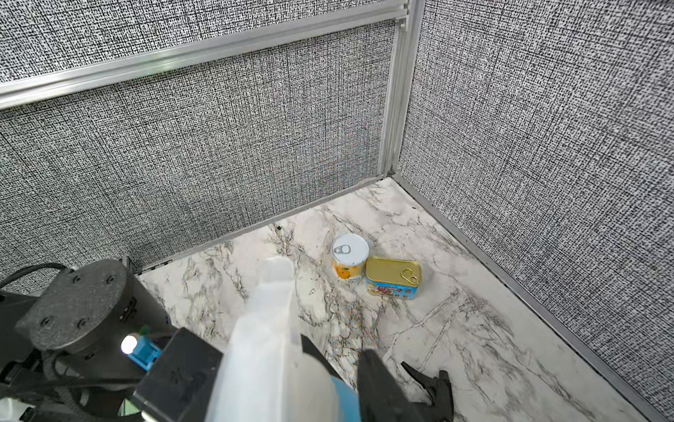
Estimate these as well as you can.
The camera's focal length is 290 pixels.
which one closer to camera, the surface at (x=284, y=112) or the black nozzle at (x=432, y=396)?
the black nozzle at (x=432, y=396)
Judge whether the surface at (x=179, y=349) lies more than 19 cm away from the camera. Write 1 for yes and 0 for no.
0
